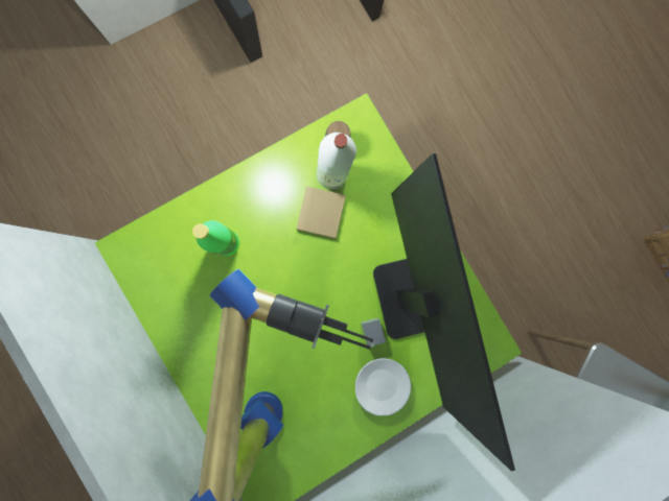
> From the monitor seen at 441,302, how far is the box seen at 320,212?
Around 17.9 inches.
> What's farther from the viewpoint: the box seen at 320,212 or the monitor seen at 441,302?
The box is the more distant one.
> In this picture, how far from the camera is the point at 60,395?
27.5 inches from the camera.
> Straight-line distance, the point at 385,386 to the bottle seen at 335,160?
Close to 25.9 inches.
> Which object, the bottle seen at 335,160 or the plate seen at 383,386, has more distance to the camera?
The plate is further away.
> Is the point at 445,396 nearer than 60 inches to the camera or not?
Yes.
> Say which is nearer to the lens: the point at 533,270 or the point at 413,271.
The point at 413,271 sits closer.
